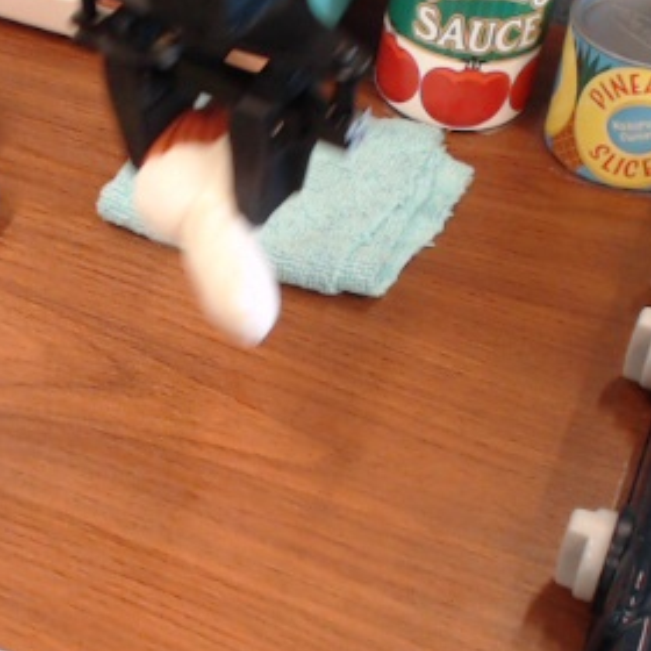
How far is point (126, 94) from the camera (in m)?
0.423
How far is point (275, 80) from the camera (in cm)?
39.4
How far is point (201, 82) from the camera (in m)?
0.413
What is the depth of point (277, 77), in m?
0.394
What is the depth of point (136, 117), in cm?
42.7
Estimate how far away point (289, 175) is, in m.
0.434
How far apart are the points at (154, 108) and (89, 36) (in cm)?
3.0
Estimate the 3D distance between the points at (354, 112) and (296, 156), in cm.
3.8
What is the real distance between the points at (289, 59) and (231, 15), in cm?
2.1
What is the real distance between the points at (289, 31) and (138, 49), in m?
0.052
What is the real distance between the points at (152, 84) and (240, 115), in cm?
4.1
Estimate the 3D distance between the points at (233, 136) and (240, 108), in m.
0.010
